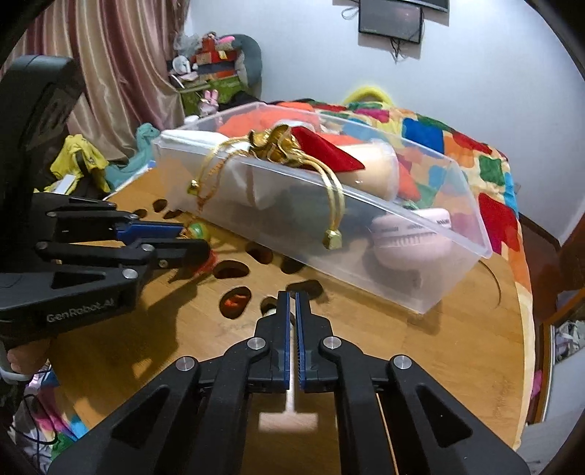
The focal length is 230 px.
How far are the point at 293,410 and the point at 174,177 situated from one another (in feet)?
0.636

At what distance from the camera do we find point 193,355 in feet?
0.374

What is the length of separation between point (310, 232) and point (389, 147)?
0.119m

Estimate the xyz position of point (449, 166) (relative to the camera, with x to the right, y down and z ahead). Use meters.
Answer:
(0.172, -0.081, 0.187)

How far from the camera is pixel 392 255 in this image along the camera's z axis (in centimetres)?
12.0

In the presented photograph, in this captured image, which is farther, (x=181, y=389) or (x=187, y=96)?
(x=187, y=96)

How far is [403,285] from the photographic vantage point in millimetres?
131

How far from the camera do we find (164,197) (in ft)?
0.737

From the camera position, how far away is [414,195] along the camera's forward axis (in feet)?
0.743

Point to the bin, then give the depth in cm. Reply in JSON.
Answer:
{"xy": [365, 263], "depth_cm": 13.5}

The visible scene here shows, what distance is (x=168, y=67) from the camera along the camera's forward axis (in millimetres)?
1227

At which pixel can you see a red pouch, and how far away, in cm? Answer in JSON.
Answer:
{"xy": [329, 149], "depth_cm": 14.7}

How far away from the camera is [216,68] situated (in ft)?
4.025

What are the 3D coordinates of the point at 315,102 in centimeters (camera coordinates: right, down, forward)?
(11.8, -62.0, 85.5)

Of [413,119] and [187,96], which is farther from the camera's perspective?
[187,96]

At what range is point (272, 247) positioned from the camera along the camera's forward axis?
172 millimetres

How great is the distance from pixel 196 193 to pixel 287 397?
5.48 inches

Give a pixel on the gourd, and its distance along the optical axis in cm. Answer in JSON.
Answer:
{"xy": [197, 231], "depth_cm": 14.5}

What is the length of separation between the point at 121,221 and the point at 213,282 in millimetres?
79
